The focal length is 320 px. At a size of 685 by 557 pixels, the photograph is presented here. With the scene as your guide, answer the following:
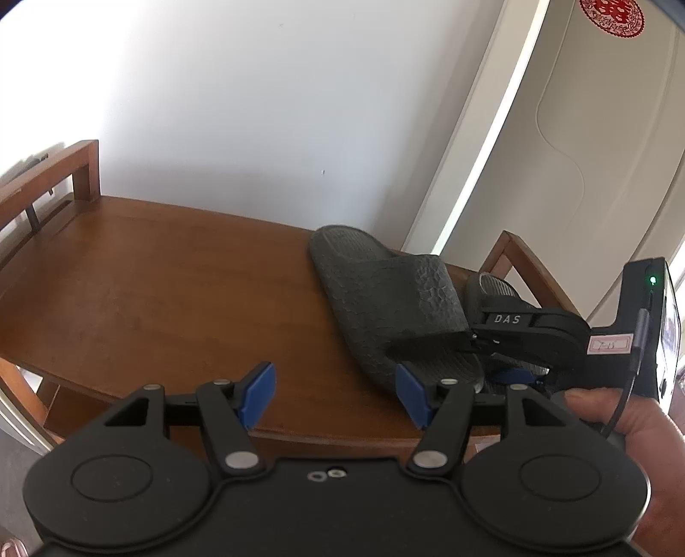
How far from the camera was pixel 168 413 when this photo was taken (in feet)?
0.281

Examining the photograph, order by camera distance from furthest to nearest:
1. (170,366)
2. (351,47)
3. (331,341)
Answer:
(351,47)
(331,341)
(170,366)

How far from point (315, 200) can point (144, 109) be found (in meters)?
0.328

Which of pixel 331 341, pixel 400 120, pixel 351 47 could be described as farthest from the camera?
pixel 400 120

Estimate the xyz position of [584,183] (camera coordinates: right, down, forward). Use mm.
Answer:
(827, -383, 802)

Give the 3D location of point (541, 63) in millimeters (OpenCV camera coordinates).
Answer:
(609, -707, 627)

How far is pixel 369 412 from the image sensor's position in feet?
0.782

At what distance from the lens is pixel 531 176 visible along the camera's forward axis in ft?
2.922

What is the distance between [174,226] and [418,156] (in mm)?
367

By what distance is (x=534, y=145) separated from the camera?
0.816 m

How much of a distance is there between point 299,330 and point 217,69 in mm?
386

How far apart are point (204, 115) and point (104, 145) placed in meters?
0.199

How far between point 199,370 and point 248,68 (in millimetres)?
400

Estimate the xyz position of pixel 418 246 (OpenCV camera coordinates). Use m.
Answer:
(0.127, -0.082, 0.516)

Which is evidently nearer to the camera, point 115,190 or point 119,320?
point 119,320

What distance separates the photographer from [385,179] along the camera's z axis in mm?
483

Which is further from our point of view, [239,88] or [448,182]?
[448,182]

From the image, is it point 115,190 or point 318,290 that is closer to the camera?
point 318,290

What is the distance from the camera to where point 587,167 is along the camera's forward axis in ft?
2.556

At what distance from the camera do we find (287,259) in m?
0.357

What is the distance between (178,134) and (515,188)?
1001 mm

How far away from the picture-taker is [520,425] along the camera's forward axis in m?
0.069

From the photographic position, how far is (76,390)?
0.168 meters
